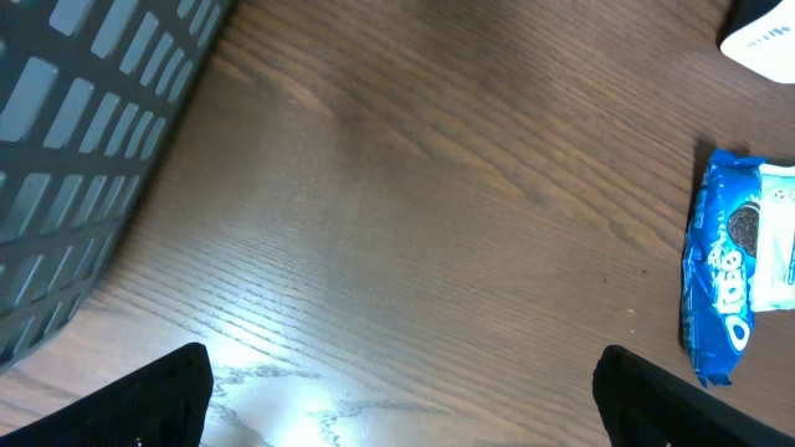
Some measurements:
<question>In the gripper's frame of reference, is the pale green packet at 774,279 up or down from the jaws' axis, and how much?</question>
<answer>Down by 122 mm.</answer>
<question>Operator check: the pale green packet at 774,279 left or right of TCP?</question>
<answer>Right.</answer>
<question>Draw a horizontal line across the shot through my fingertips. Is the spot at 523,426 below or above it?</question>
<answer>Below.</answer>
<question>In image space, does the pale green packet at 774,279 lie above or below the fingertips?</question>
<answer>Above.</answer>
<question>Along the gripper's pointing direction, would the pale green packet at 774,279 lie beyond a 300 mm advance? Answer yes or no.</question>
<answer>No.</answer>
